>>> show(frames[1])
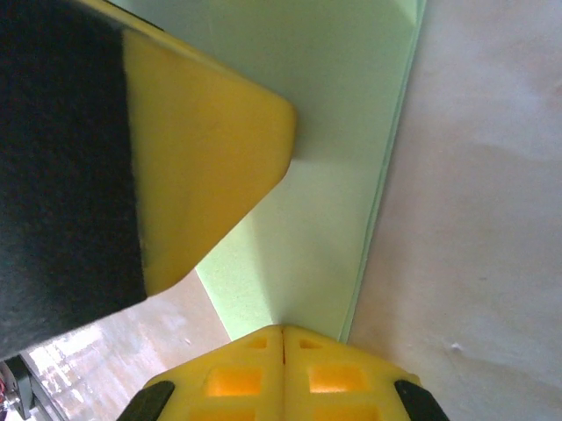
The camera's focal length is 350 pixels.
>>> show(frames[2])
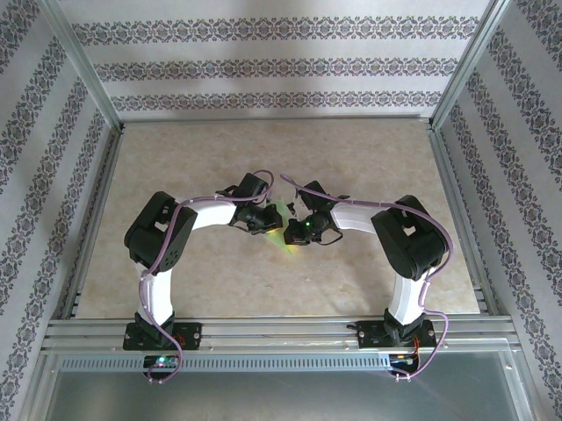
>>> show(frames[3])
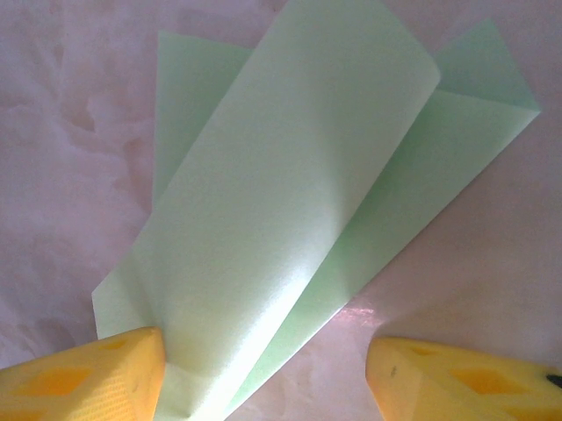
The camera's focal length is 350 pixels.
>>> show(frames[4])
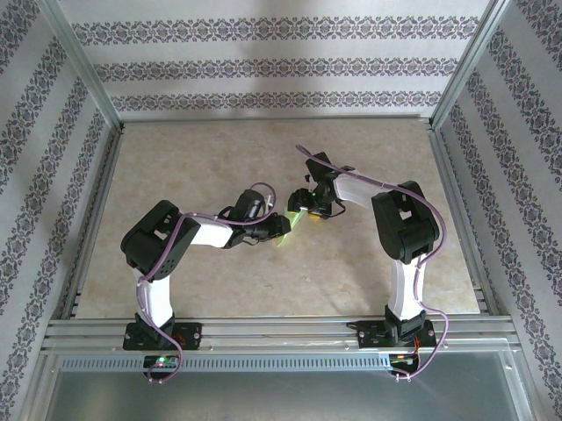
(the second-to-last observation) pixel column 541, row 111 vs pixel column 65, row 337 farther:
Pixel column 65, row 337
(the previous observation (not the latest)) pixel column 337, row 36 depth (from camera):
7 cm
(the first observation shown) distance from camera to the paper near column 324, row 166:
7 cm
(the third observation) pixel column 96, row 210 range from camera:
12 cm
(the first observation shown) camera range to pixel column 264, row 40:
7 cm
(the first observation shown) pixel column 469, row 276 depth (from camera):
6 cm
